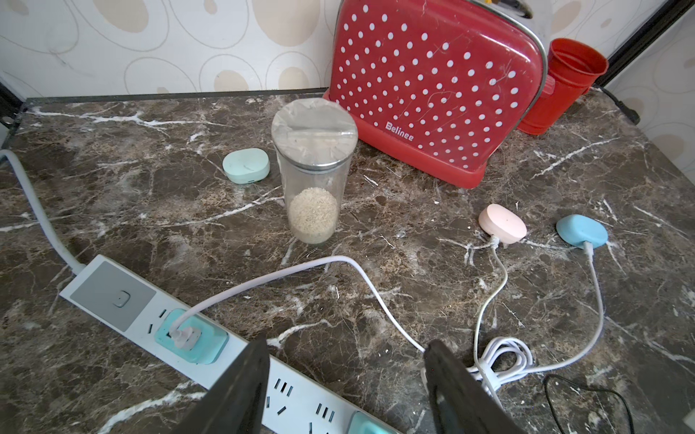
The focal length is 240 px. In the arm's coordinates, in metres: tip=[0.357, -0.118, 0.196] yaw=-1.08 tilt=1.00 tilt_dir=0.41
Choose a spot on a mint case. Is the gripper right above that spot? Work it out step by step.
Mint case: at (246, 165)
Spot straight below the gripper: (322, 363)
Offset right in the picture ≈ -0.112 m
Offset up in the picture ≈ 0.213 m
Picture right, in the arm's axes = (cos(yaw), sin(yaw)) = (cos(-1.08), sin(-1.08)) = (0.471, -0.882)
Picture up, in the arm's axes = (-sin(yaw), cos(yaw)) = (0.882, 0.471)
Move = offset right × picture right + offset up × picture up = -0.112 × (0.471, -0.882) + 0.213 × (0.882, 0.471) = (0.135, 0.199) m
Target = tip + move = (0.357, -0.118) + (0.135, 0.199) = (0.492, 0.081) m
Length of the move = √(0.135² + 0.199²) = 0.240 m
Lined up (within 0.02 m)? 0.240 ≥ 0.02, so no
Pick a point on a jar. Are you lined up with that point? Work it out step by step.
Jar: at (314, 176)
Spot straight below the gripper: (322, 363)
Offset right in the picture ≈ -0.018 m
Offset up in the picture ≈ 0.116 m
Picture right, in the arm's axes = (cos(yaw), sin(yaw)) = (cos(-1.08), sin(-1.08)) = (0.471, -0.882)
Picture up, in the arm's axes = (-sin(yaw), cos(yaw)) = (0.882, 0.471)
Move = offset right × picture right + offset up × picture up = -0.018 × (0.471, -0.882) + 0.116 × (0.882, 0.471) = (0.094, 0.071) m
Target = tip + move = (0.357, -0.118) + (0.094, 0.071) = (0.451, -0.047) m
Length of the move = √(0.094² + 0.071²) = 0.118 m
Lined up (within 0.02 m)? 0.118 ≥ 0.02, so no
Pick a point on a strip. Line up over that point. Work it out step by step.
Strip: at (113, 297)
Spot straight below the gripper: (322, 363)
Offset right in the picture ≈ -0.202 m
Offset up in the picture ≈ 0.050 m
Picture right, in the arm's axes = (cos(yaw), sin(yaw)) = (cos(-1.08), sin(-1.08)) = (0.471, -0.882)
Picture up, in the arm's axes = (-sin(yaw), cos(yaw)) = (0.882, 0.471)
Move = offset right × picture right + offset up × picture up = -0.202 × (0.471, -0.882) + 0.050 × (0.882, 0.471) = (-0.051, 0.202) m
Target = tip + move = (0.357, -0.118) + (-0.051, 0.202) = (0.306, 0.084) m
Length of the move = √((-0.051)² + 0.202²) = 0.208 m
Lined up to begin with (within 0.02 m)? 0.208 ≥ 0.02, so no
